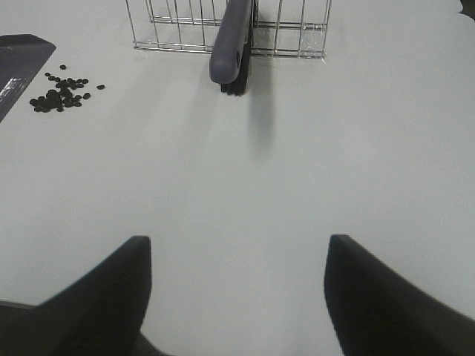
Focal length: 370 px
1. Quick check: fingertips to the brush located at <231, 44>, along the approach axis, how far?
0.271m
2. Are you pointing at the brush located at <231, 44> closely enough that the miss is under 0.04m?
no
